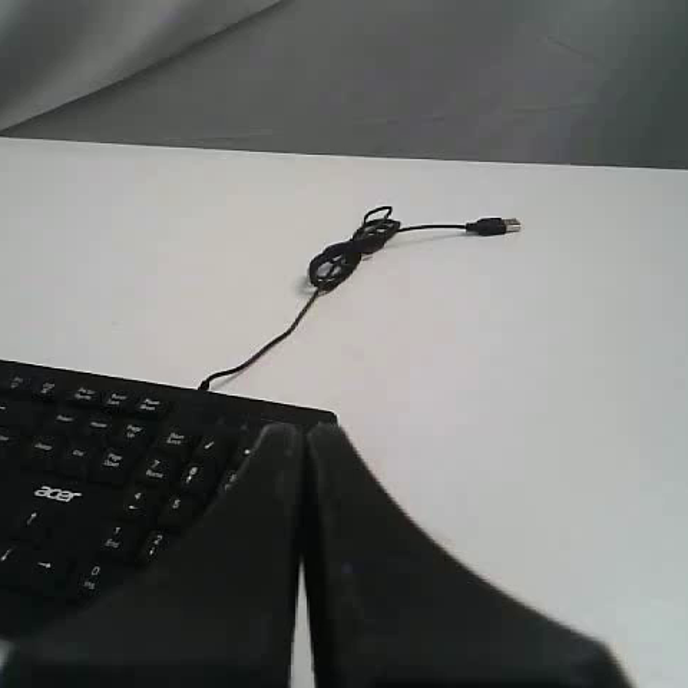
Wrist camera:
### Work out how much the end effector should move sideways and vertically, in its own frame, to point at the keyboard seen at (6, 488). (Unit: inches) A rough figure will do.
It's 5 inches left and 5 inches down.

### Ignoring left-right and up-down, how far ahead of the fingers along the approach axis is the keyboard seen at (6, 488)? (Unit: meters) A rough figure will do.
It's 0.18 meters.

